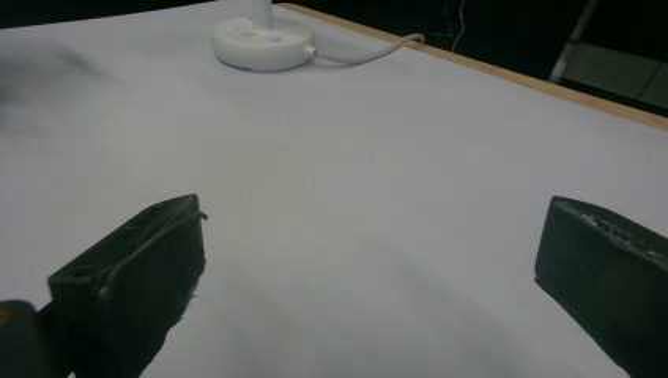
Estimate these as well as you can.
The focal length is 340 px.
> What does the round white socket hub located at (256,49) measure lengthwise? I need it in inches. Tell me briefly.
My estimate is 4.2in.
